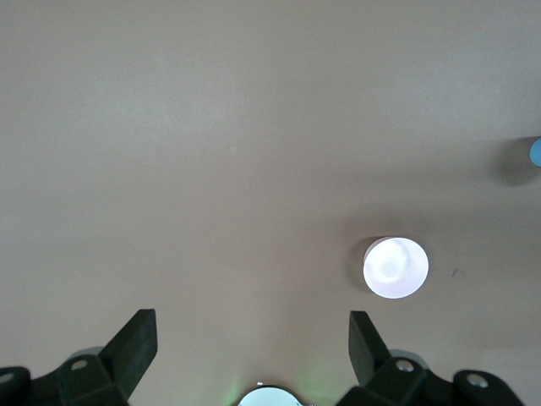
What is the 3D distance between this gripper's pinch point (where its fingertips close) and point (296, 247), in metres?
0.476

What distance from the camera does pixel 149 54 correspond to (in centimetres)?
56.9

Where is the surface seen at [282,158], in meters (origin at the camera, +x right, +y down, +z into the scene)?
(0.018, -0.088, 0.602)

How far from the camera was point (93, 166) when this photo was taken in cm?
61.2

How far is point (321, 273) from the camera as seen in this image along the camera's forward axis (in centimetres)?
64.7

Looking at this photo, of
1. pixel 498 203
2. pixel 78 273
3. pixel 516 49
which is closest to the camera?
pixel 516 49

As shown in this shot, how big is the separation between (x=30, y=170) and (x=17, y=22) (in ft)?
0.837

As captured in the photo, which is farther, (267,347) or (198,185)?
(267,347)

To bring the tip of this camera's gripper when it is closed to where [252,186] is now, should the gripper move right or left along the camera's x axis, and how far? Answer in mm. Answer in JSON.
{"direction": "left", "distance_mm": 29}

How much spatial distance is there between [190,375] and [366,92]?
2.203ft

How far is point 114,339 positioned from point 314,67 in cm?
54.9

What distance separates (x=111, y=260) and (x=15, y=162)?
0.253m

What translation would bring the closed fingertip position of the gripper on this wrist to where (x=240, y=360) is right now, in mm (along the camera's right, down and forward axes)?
(-59, 264, 527)

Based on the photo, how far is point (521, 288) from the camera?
64.4cm

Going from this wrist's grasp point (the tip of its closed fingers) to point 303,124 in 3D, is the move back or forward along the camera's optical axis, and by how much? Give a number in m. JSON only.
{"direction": "forward", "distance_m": 0.424}

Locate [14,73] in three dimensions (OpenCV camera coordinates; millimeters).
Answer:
(-461, -238, 580)

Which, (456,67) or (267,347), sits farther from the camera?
(267,347)

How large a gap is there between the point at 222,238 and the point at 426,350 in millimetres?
482

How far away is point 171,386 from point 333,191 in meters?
0.545

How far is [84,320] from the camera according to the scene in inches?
26.79

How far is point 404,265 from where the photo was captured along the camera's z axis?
633 mm

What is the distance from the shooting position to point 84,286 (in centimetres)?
66.4

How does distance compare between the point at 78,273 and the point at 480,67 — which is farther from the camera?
the point at 78,273

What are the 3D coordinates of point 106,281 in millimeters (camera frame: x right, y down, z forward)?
(-337, 151, 661)

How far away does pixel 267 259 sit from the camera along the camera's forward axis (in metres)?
0.643

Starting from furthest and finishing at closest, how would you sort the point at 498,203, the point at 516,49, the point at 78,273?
the point at 78,273
the point at 498,203
the point at 516,49

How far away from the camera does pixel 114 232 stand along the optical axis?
2.095ft
